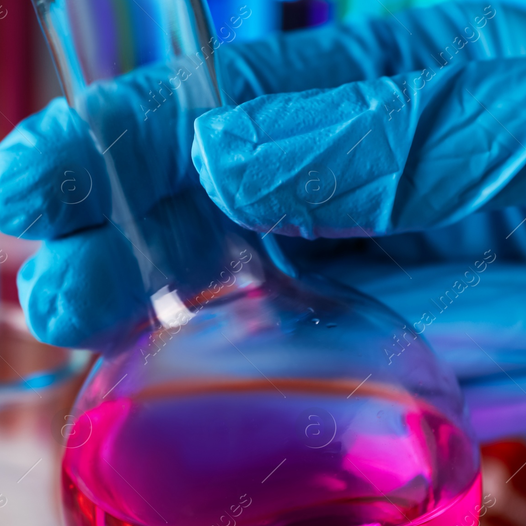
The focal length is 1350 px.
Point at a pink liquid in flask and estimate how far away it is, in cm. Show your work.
Position in the image: (268, 523)
Edges: (67, 523), (475, 523)
Span in pixels = 475 - 67 = 408 px
Actual span ≈ 6.2 cm
Depth = focal length · actual span / span in pixels = 1350 · 6.2 / 408 = 20.5 cm
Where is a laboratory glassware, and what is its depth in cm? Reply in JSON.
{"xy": [236, 380], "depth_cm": 21.1}
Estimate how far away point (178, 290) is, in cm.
21.5
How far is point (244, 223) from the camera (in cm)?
21.7
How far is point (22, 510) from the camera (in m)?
0.286
